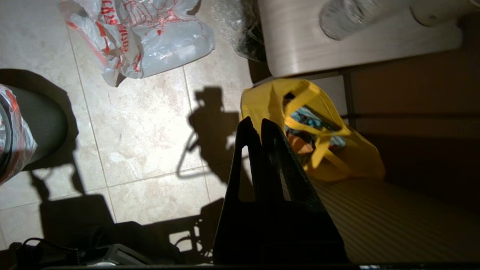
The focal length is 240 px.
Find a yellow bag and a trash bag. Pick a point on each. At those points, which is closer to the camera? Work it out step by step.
Yellow bag: pixel (355, 162), depth ≈ 60.7 cm
Trash bag: pixel (145, 38), depth ≈ 67.0 cm
Compare the depths: 60.7 < 67.0
Closer to the camera: yellow bag
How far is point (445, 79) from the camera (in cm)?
55.0
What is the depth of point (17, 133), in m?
0.459
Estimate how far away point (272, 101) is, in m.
0.593
